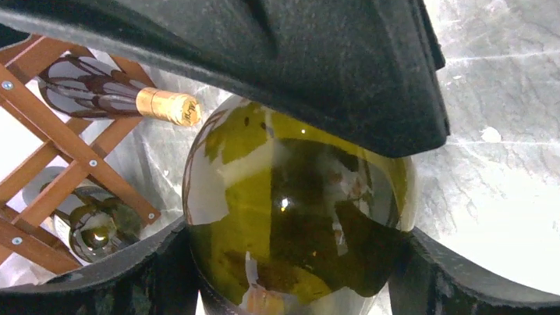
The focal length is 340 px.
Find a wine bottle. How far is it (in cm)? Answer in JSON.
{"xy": [298, 201], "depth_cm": 8.6}
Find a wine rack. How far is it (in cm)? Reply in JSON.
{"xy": [18, 236], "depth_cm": 35.1}
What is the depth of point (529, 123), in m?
0.196
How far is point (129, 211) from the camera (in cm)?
41.1
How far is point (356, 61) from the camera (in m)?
0.057
